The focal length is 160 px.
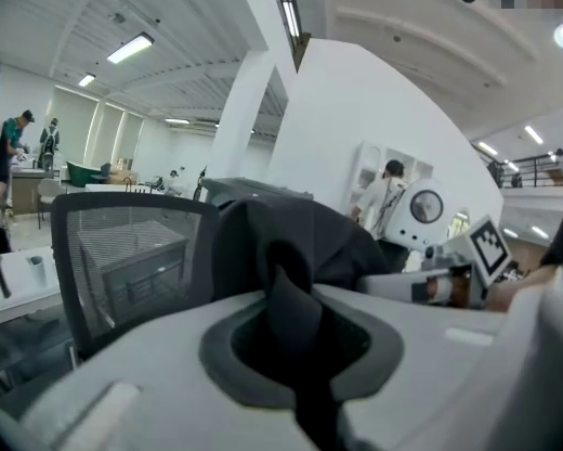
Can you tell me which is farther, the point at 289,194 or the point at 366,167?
the point at 366,167

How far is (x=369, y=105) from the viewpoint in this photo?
183.1cm

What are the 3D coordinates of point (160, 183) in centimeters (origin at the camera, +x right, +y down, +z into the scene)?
(-346.0, -110.7, 398.2)

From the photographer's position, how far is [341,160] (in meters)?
2.08

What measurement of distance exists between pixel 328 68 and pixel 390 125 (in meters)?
1.33

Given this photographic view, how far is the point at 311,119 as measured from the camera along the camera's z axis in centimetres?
206.5

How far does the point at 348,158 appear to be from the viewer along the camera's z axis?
2056 mm

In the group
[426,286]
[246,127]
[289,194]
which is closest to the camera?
[426,286]

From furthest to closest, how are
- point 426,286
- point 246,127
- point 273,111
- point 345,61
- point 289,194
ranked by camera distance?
point 273,111 > point 345,61 > point 246,127 > point 289,194 > point 426,286

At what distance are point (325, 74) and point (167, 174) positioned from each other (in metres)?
5.17

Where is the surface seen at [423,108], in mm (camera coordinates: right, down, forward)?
(2224, -1747, 1638)

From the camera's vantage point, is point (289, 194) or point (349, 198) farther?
point (349, 198)

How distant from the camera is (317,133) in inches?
82.08

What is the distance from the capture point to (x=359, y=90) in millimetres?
1810

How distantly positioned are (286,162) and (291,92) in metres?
1.14

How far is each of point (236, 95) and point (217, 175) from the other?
0.79m

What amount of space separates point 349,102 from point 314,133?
736 millimetres

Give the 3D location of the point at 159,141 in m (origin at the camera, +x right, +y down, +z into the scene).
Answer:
(-4.131, -2.697, 4.331)

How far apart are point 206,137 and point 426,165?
17.366ft

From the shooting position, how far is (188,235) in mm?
507

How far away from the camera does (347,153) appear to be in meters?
2.04

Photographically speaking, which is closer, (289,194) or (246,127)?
(289,194)

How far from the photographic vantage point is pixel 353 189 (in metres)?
1.93
